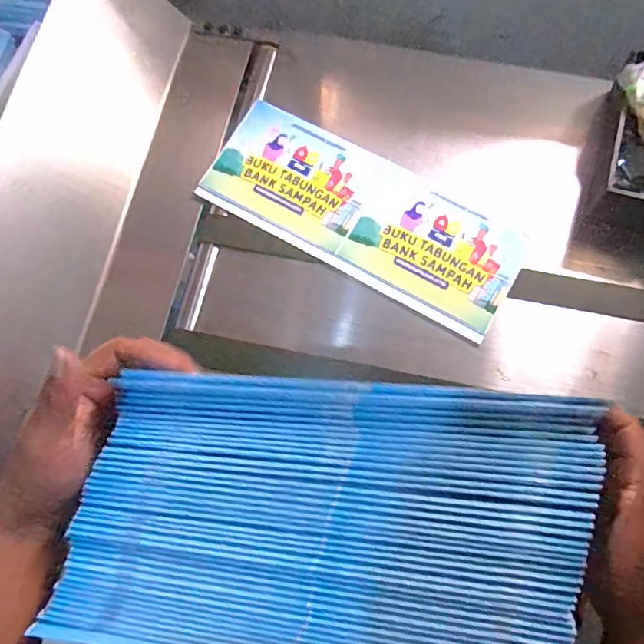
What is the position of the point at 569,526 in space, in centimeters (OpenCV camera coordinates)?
(15.1, 12.4, 29.5)

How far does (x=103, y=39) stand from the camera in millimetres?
521

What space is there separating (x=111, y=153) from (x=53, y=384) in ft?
0.99

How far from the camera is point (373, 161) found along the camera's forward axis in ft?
1.64

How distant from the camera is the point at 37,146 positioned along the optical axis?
0.48 m

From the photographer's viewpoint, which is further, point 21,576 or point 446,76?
point 446,76

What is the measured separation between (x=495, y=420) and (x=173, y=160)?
417 millimetres

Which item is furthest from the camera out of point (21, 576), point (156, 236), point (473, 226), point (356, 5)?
point (356, 5)

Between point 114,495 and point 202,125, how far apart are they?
39.0 centimetres

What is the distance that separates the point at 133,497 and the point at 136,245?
27.0 centimetres

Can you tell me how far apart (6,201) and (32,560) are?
0.29 m

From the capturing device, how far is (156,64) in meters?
0.56

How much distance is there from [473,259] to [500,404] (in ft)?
0.59

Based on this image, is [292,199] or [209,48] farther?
[209,48]

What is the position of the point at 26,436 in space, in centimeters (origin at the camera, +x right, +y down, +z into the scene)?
(-16.3, 6.5, 30.8)

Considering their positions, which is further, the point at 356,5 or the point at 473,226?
the point at 356,5

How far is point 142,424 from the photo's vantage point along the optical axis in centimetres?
34.0

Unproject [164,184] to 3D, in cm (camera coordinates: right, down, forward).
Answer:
(-15.4, -13.8, 54.4)

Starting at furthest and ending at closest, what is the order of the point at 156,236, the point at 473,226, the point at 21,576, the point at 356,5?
the point at 356,5 → the point at 156,236 → the point at 473,226 → the point at 21,576

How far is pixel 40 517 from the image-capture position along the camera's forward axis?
335 millimetres

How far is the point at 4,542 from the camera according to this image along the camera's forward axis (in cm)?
32.9

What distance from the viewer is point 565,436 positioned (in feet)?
1.00

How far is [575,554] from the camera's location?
29.0 cm
